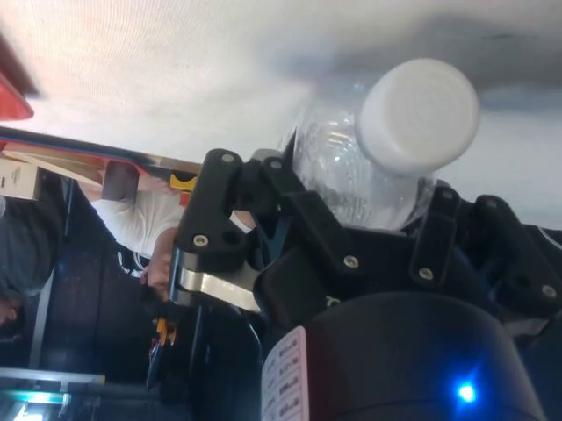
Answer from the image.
> Is the point at (142, 385) more remote from the camera than the point at (256, 115)? (Y/N)
Y
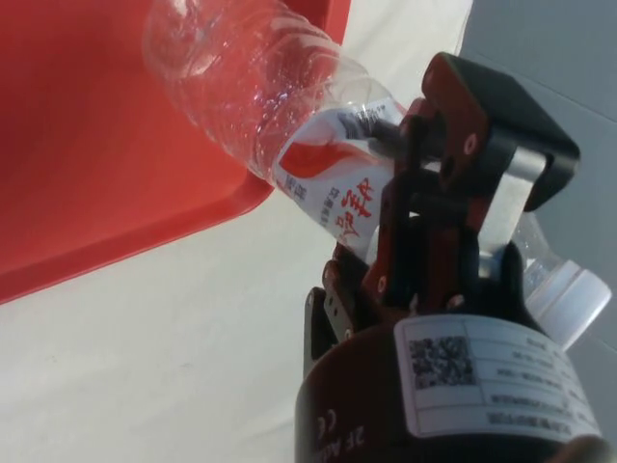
> Is the tray at (77, 145) more remote from the camera than the point at (197, 18)? (Y/N)
Y
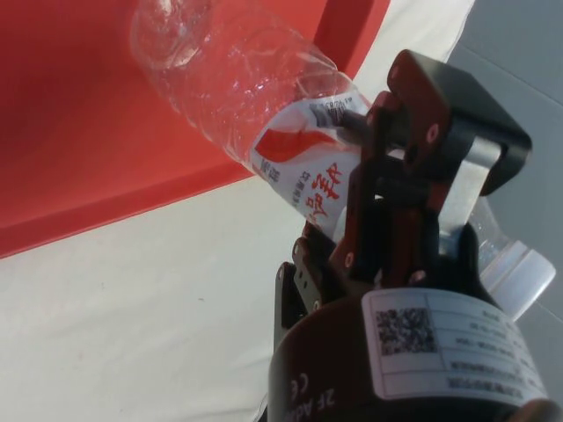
> Is the point at (244, 193) more remote from the camera than the point at (76, 22)? (Y/N)
Y
